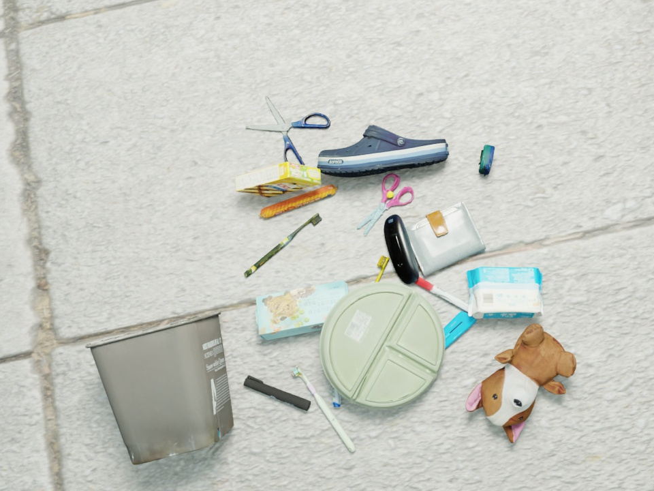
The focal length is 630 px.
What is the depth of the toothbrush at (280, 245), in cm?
121.0
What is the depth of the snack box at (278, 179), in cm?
115.9
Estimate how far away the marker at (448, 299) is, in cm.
117.7
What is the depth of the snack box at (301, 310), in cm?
116.5
